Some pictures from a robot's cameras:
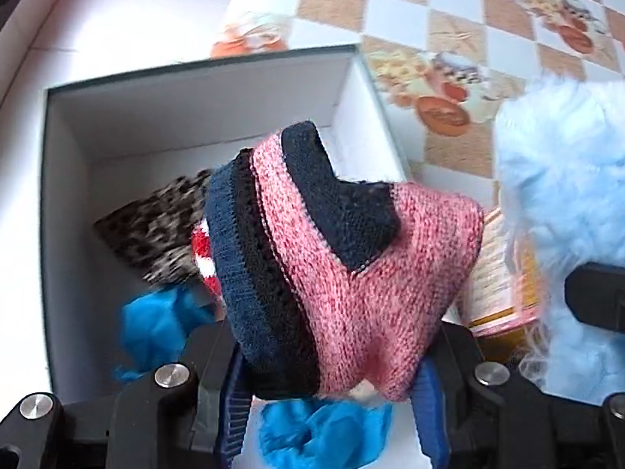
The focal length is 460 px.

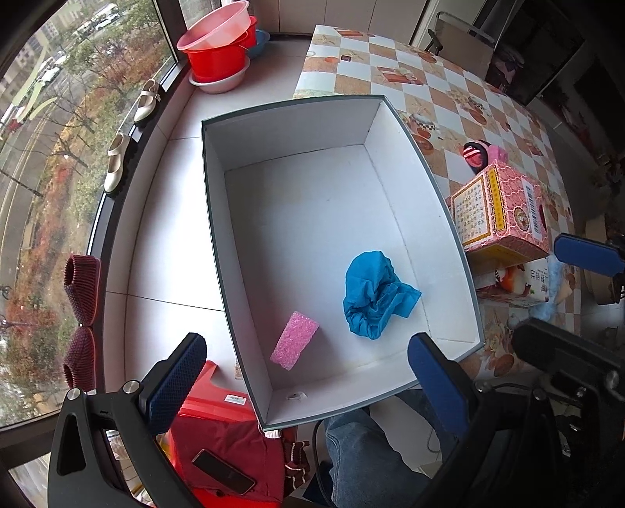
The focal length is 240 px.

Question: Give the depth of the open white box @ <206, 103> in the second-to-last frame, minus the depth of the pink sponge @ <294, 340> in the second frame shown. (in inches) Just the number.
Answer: 4.7

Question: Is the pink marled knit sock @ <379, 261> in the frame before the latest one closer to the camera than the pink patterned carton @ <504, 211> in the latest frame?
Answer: yes

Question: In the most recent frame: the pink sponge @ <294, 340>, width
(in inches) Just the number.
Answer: 0.9

